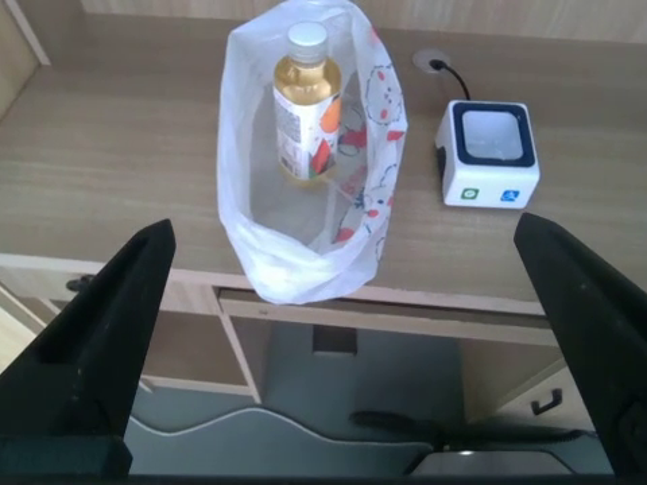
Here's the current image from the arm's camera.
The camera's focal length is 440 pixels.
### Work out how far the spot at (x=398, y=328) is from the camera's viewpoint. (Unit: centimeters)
55.3

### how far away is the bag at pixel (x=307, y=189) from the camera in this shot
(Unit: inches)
19.8

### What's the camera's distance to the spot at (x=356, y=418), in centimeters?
100.3

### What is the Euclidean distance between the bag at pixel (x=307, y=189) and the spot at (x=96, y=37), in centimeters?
43.6

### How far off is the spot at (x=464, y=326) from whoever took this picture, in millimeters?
531

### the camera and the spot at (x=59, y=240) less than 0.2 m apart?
no

